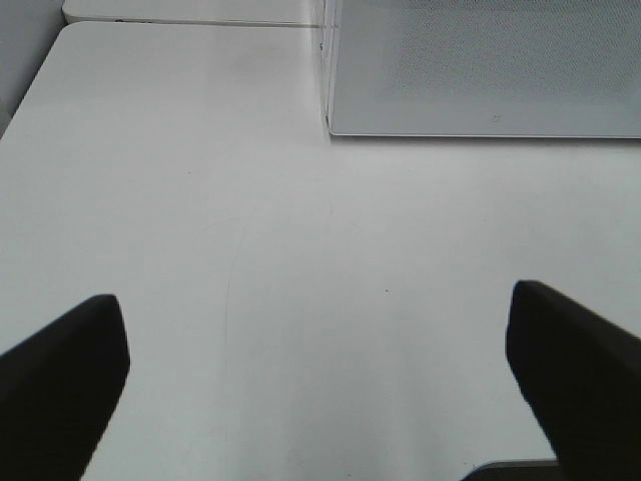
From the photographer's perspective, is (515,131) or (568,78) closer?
(568,78)

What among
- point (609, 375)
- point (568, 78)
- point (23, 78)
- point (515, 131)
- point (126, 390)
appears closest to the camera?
point (609, 375)

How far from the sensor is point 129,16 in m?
0.708

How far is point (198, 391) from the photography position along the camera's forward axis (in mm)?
361

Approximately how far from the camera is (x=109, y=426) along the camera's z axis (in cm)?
34.3

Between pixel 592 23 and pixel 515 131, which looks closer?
pixel 592 23

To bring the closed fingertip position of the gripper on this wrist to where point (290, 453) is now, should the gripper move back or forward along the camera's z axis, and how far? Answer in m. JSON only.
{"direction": "forward", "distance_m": 0.216}

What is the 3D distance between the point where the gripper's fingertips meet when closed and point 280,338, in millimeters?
280

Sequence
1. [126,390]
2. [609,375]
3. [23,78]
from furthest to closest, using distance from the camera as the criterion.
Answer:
1. [23,78]
2. [126,390]
3. [609,375]

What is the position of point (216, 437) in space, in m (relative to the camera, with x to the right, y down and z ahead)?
(-0.070, 0.150, 0.341)

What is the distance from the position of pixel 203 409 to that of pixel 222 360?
3.8 cm

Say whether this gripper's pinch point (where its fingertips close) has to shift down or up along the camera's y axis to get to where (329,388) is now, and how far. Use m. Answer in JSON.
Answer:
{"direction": "down", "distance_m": 0.094}

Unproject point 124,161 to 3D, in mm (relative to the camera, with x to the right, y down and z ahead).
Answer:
(-201, -59, 515)

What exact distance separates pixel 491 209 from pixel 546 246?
60mm

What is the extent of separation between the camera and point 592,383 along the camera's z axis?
0.297 ft

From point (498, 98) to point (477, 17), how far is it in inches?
3.88

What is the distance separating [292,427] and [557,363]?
28.0cm

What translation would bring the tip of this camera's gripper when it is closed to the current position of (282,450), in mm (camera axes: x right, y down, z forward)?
(-24, 125, 217)

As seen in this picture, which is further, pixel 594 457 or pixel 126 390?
pixel 126 390

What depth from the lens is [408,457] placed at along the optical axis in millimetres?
338

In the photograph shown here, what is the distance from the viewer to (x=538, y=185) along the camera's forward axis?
51.7 cm

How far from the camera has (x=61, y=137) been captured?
1.758ft

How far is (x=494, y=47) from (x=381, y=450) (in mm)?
366

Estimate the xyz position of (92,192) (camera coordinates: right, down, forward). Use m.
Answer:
(-0.220, -0.025, 0.485)

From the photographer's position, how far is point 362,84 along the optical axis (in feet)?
1.607

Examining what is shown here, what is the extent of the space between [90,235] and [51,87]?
249 mm

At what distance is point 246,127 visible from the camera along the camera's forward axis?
560 millimetres
